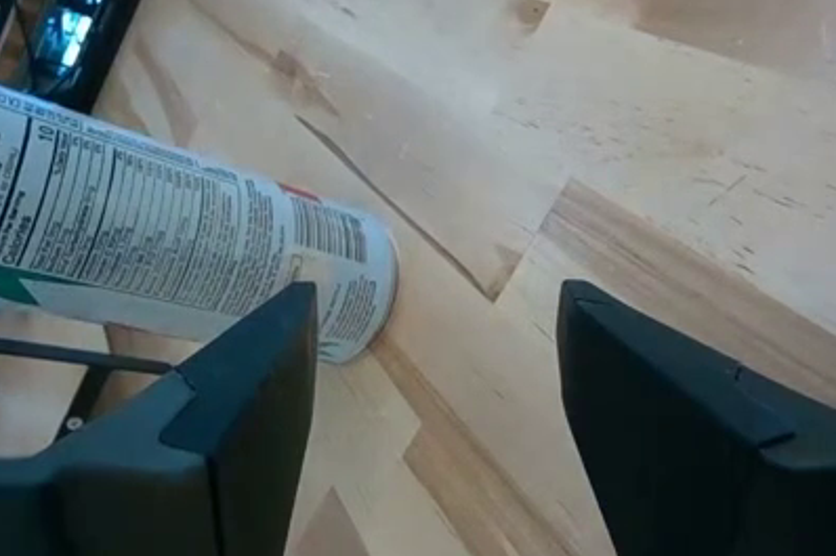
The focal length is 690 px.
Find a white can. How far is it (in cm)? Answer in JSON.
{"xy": [26, 206], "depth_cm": 16.6}
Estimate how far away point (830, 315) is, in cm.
13.8
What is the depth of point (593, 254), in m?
0.185
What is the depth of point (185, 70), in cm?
49.3
